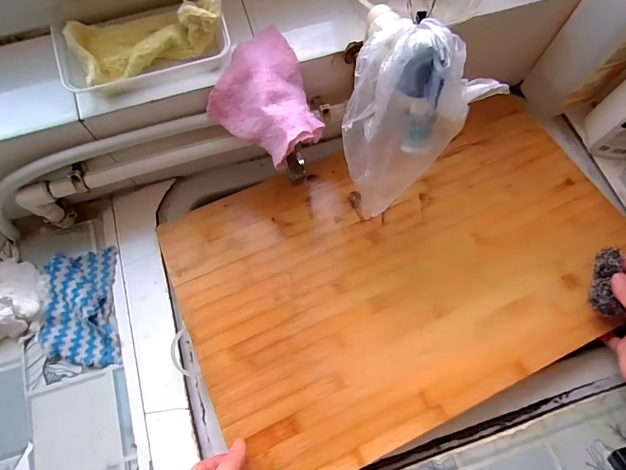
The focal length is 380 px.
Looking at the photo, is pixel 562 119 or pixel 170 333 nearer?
pixel 170 333

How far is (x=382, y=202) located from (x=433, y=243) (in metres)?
0.116

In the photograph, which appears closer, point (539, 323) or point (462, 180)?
point (539, 323)

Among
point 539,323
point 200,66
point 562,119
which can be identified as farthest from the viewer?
point 562,119

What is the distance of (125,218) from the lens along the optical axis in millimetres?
508

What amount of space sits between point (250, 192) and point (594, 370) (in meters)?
0.470

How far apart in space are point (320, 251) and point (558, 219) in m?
0.311

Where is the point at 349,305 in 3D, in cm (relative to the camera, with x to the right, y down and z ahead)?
(4.2, 8.2, 45.0)

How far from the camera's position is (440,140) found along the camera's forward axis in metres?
0.363

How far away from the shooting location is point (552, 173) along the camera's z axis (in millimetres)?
531

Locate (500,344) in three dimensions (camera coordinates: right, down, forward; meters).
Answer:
(0.211, 0.124, 0.443)

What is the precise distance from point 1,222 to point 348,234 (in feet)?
1.396

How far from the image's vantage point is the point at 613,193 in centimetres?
54.7

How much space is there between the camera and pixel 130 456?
41.2cm

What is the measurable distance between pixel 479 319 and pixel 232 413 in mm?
297

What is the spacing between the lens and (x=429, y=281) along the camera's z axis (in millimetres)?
467

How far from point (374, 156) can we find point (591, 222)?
1.089 feet

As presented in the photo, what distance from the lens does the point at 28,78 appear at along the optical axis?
483 mm

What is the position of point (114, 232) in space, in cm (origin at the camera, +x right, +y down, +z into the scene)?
(-26.5, -0.4, 50.1)

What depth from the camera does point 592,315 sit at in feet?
1.458

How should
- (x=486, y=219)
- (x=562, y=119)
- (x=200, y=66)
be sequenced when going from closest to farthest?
(x=200, y=66)
(x=486, y=219)
(x=562, y=119)

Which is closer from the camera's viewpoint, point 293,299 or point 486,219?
point 293,299

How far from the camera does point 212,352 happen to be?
425 mm
